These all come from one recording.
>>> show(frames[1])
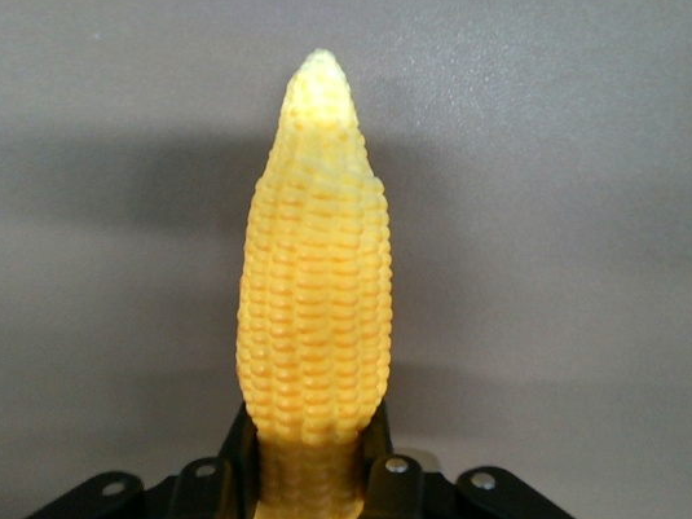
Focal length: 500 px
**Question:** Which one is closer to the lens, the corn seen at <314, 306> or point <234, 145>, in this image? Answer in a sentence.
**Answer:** That's the corn seen at <314, 306>.

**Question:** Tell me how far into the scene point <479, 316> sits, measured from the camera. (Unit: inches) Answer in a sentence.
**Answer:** That's 6.7 inches.

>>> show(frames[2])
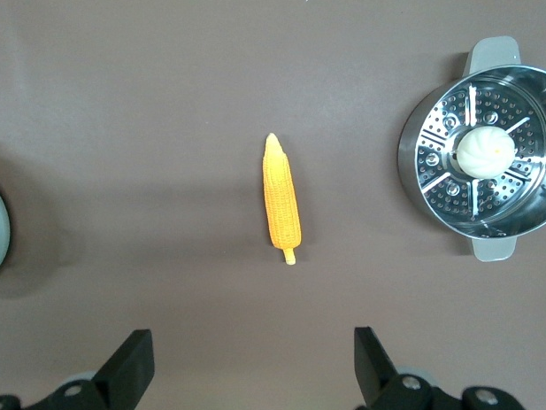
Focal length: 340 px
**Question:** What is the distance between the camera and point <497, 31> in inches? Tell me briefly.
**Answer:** 19.8 inches.

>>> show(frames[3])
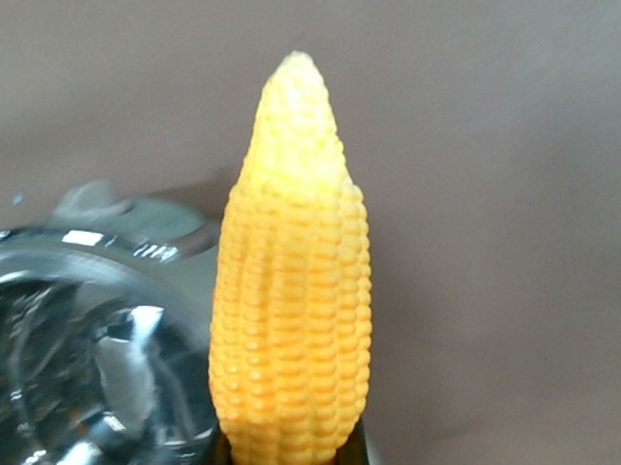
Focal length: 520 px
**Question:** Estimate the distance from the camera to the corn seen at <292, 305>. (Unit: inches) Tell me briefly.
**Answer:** 5.2 inches or so.

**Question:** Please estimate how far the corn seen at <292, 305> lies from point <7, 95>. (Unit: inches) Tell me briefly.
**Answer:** approx 13.5 inches

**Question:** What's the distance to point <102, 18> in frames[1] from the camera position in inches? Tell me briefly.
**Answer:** Maybe 6.0 inches.

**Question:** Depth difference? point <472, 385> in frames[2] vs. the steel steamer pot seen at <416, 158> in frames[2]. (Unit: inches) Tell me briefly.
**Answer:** About 5.3 inches further away.

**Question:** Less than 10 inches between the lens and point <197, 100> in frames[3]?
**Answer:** no

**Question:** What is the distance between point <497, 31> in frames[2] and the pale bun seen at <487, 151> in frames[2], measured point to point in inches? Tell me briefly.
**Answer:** Somewhere around 7.1 inches.

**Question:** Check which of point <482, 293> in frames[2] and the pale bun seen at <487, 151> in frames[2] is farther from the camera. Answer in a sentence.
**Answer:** Point <482, 293> in frames[2], it's more distant.

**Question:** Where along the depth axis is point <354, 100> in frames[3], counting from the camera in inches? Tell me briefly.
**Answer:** Estimated at 13.0 inches.

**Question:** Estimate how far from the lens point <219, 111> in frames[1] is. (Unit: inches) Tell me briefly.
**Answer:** Estimated at 6.2 inches.

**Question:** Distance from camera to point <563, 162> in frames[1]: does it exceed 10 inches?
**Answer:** no

